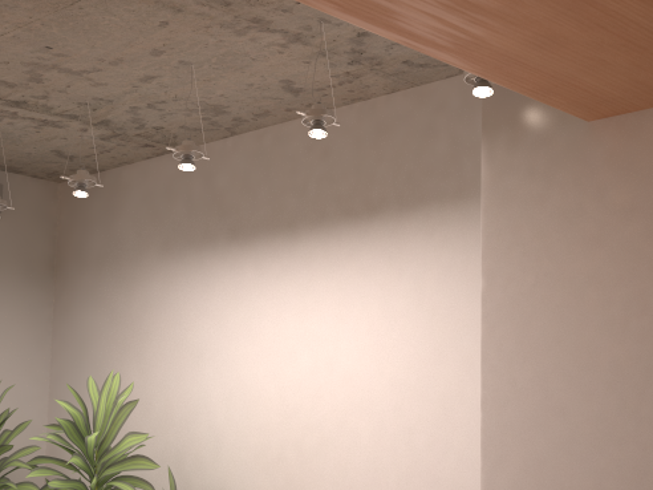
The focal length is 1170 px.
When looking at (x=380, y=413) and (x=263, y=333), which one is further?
(x=263, y=333)

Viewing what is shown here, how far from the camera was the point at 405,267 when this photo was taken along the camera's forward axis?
537 centimetres

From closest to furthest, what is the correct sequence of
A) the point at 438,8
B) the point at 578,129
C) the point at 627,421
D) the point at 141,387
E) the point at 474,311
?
the point at 438,8 → the point at 627,421 → the point at 578,129 → the point at 474,311 → the point at 141,387

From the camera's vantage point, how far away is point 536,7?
295 centimetres

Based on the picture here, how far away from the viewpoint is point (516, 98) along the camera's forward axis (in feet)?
13.5

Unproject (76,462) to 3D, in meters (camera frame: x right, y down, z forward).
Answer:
(-1.17, 1.02, 5.59)

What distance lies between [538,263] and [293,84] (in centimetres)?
197

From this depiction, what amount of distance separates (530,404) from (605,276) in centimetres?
51

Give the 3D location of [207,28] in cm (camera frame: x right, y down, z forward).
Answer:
(-47, -87, 488)

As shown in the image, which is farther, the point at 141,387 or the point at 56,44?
the point at 141,387

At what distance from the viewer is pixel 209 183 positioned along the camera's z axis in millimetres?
6512

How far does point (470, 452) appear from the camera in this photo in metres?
4.93

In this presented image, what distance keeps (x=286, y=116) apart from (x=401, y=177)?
0.85 m

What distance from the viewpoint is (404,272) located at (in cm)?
537

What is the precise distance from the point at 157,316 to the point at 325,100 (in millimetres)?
1729

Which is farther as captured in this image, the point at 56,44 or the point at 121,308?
the point at 121,308

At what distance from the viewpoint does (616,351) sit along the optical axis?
367 centimetres

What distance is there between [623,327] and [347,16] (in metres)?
1.36

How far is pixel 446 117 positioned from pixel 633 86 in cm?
185

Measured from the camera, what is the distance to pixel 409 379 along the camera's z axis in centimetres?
525

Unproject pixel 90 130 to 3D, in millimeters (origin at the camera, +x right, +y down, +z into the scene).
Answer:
(-1238, -600, 6416)

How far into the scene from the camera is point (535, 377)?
3.88m

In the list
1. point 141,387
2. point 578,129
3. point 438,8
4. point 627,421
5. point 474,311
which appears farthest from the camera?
point 141,387
